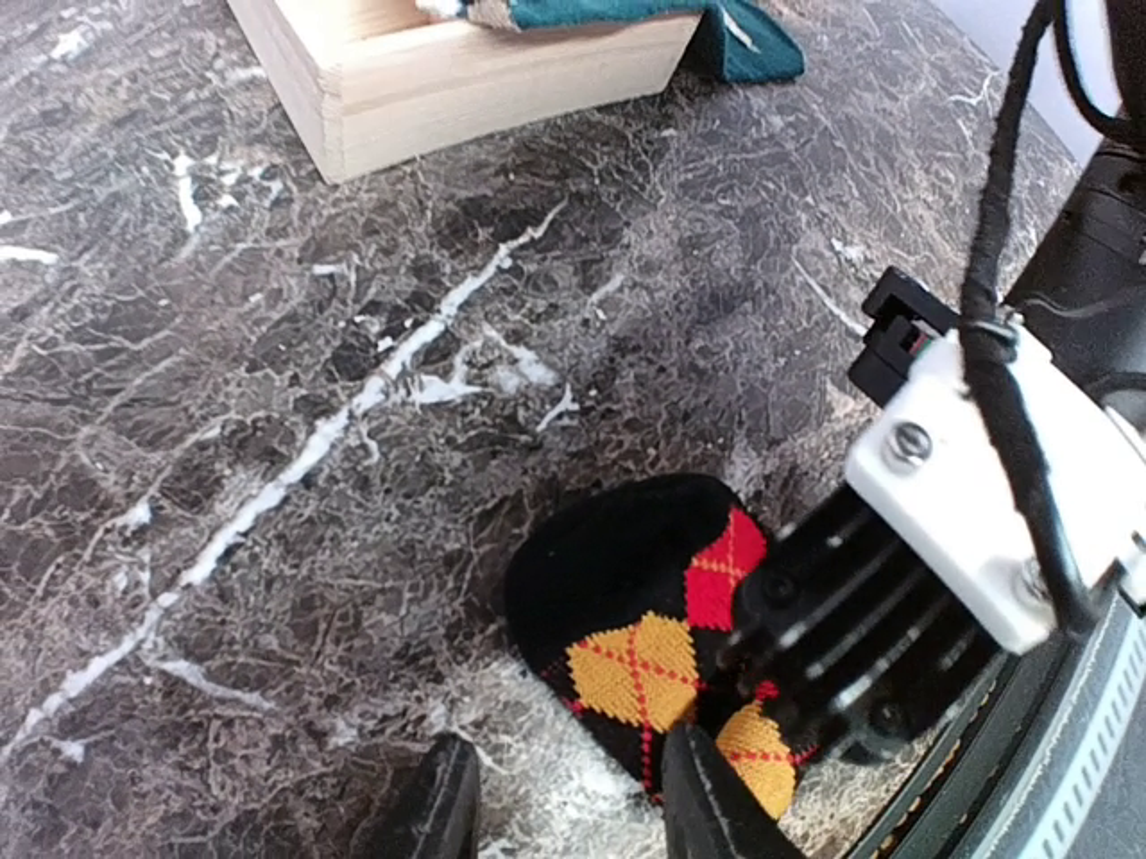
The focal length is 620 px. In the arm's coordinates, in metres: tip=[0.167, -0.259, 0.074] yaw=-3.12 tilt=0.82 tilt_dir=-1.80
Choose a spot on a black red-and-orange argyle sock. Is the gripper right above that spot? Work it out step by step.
Black red-and-orange argyle sock: at (622, 582)
Where the gripper would land: (503, 717)
Offset right in the image: about 0.029 m
Offset up in the image: about 0.035 m
Image right, in the arm's axes = (cos(yaw), sin(yaw)) = (cos(-3.12), sin(-3.12)) = (-1.000, -0.022)
Image up, in the arm's axes = (-sin(yaw), cos(yaw)) = (0.022, -1.000)
Move = offset right * image right + offset up * image up = 0.029 * (-1.000, -0.022) + 0.035 * (0.022, -1.000) = (-0.028, -0.036) m
Target = tip + move = (0.167, -0.259) + (-0.028, -0.036) = (0.139, -0.295) m
Length of the move = sqrt((-0.028)^2 + (-0.036)^2) = 0.046 m
Lined up (within 0.02 m)? 0.046 >= 0.02, so no
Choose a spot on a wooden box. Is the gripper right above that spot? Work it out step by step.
Wooden box: at (384, 85)
Where the gripper would land: (503, 717)
Offset right in the image: about -0.049 m
Offset up in the image: about 0.174 m
Image right, in the arm's axes = (cos(yaw), sin(yaw)) = (cos(-3.12), sin(-3.12)) = (-1.000, -0.022)
Image up, in the arm's axes = (-sin(yaw), cos(yaw)) = (0.022, -1.000)
Move = offset right * image right + offset up * image up = -0.049 * (-1.000, -0.022) + 0.174 * (0.022, -1.000) = (0.053, -0.173) m
Target = tip + move = (0.167, -0.259) + (0.053, -0.173) = (0.220, -0.432) m
Length of the move = sqrt(0.053^2 + (-0.173)^2) = 0.181 m
Lined up (within 0.02 m)? 0.181 >= 0.02, so no
